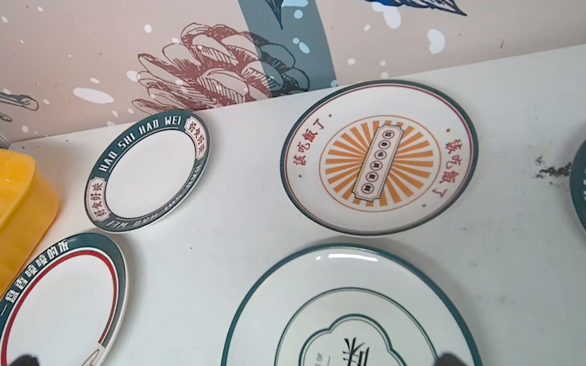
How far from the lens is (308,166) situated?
41.7cm

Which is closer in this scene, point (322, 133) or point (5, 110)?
point (322, 133)

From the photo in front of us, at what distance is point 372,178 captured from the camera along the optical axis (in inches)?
15.37

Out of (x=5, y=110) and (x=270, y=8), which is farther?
(x=5, y=110)

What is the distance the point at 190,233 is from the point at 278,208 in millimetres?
100

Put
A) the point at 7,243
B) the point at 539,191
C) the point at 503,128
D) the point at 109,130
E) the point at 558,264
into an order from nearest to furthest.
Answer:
the point at 558,264 < the point at 539,191 < the point at 503,128 < the point at 7,243 < the point at 109,130

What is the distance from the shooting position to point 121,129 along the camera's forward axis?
56.7cm

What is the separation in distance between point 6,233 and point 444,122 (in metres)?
0.49

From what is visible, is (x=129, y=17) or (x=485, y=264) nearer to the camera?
(x=485, y=264)

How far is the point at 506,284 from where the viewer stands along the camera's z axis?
31.6 cm

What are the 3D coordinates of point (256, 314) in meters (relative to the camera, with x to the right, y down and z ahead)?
(-0.034, 0.101, 0.336)

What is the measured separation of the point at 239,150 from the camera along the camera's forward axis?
0.47 m

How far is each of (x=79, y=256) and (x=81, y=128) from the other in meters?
0.28

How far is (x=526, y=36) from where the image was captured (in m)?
0.44

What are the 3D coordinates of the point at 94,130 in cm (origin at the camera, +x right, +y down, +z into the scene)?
(-32.3, -8.0, 58.9)

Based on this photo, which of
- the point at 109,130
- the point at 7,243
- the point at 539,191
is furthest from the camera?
the point at 109,130

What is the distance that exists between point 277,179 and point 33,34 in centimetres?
39.3

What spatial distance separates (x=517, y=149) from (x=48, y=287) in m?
0.50

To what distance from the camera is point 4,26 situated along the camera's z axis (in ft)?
1.56

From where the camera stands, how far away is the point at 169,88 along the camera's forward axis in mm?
535

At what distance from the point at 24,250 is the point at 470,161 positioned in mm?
494

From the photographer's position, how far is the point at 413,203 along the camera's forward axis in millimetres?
364

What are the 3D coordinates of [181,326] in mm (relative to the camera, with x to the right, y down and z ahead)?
(-105, 123, 362)
